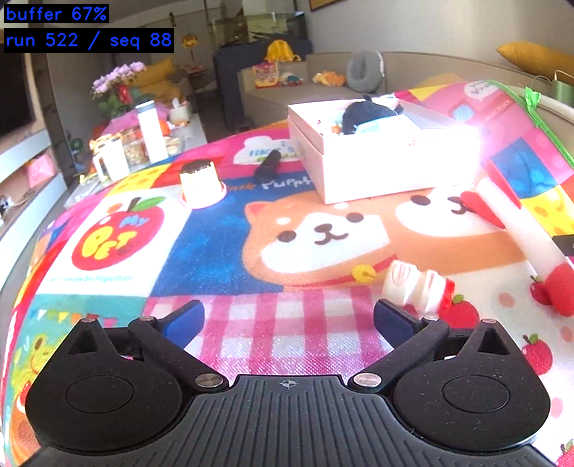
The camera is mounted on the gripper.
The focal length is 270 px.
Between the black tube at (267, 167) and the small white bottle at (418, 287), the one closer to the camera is the small white bottle.
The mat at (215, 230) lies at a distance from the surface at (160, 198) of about 12.9 cm.
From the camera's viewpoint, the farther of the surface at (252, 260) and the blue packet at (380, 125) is the blue packet at (380, 125).
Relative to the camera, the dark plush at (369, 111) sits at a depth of 33.8 cm.
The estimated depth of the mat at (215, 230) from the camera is 25.3 cm.
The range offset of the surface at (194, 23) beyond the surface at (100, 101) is 282.6 cm.
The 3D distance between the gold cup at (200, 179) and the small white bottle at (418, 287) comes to 24.0 cm.
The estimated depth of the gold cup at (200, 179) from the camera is 28.1 cm.
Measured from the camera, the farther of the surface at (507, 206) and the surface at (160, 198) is the surface at (160, 198).
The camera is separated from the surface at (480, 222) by 21.4 cm.
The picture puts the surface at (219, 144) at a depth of 47.3 cm.
